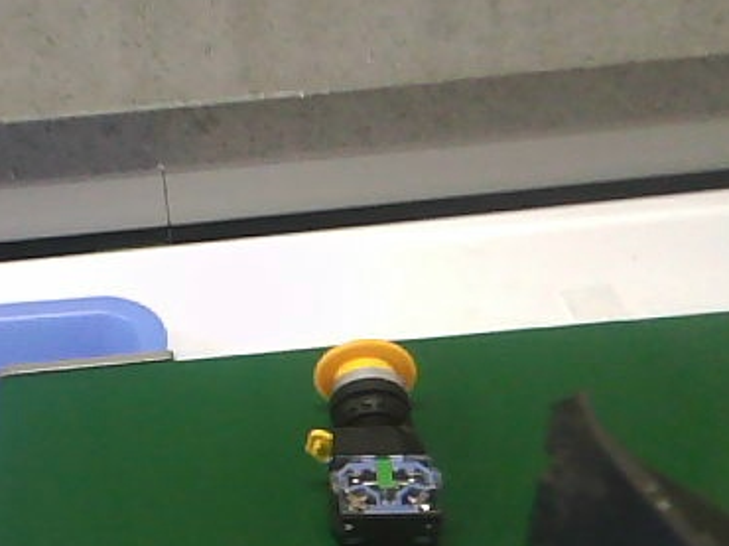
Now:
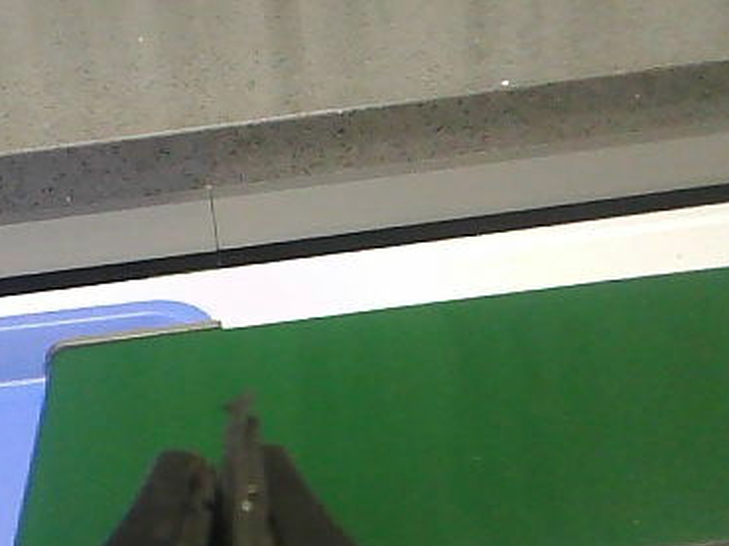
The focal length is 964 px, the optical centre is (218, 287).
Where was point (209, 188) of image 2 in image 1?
[161, 167]
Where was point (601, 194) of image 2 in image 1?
[562, 182]
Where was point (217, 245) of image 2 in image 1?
[168, 220]
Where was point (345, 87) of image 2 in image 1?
[308, 61]
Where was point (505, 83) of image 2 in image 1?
[474, 69]
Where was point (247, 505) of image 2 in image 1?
on the gripper
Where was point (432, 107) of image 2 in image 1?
[397, 93]
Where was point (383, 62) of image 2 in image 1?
[348, 29]
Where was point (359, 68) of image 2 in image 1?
[323, 35]
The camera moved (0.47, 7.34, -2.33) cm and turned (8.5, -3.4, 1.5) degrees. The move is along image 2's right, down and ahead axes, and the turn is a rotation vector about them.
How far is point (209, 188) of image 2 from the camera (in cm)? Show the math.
Match in image 1: (161, 167)
Lens distortion: small
Corrected for the turn = (161, 167) rotated by (-8.5, 3.4, -1.5) degrees = (217, 312)
Shift in y = 312 - 188 = 124 px
Pixels from centre = 312 - 287 = 25 px
Depth = (focal length * move down - pixels from centre * move ahead) / shift = (964 * 7.34 - 25 * (-2.33)) / 124 = (7075.76 - (-58.25)) / 124 = 7134.01 / 124 = 57.5 cm
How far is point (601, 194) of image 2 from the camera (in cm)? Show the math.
Match in image 1: (562, 182)
Lens distortion: small
Corrected for the turn = (562, 182) rotated by (-8.5, 3.4, -1.5) degrees = (625, 315)
Shift in y = 315 - 194 = 121 px
Pixels from centre = 315 - 287 = 28 px
Depth = (focal length * move down - pixels from centre * move ahead) / shift = (964 * 7.34 - 28 * (-2.33)) / 121 = (7075.76 - (-65.24)) / 121 = 7141 / 121 = 59.0 cm
